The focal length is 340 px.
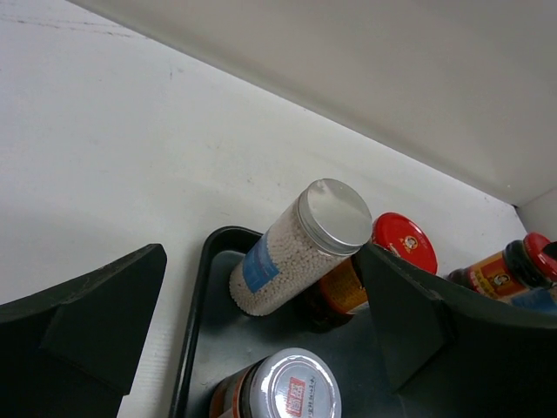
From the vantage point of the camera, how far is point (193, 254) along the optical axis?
337mm

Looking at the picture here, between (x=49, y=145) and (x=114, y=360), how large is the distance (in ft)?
0.989

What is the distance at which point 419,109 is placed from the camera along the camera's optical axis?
0.623 m

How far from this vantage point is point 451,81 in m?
0.576

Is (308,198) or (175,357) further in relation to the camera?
(175,357)

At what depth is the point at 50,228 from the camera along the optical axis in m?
0.287

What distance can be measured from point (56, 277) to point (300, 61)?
0.471 metres

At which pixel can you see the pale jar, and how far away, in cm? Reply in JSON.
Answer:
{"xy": [296, 248], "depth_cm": 24.6}

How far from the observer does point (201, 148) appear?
421mm

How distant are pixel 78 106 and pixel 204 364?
11.92 inches

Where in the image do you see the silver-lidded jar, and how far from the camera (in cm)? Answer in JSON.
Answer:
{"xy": [291, 388], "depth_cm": 21.0}

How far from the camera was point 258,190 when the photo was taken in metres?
0.428

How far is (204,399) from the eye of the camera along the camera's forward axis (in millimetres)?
271

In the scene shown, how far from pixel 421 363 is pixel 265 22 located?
535 millimetres

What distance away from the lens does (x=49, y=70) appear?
14.85 inches

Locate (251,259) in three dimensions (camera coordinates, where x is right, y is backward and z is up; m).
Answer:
(-0.017, -0.294, -0.040)

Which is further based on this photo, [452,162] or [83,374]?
[452,162]

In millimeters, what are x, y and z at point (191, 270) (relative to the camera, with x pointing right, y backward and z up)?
(-78, -327, -54)

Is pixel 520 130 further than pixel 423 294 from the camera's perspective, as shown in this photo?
Yes
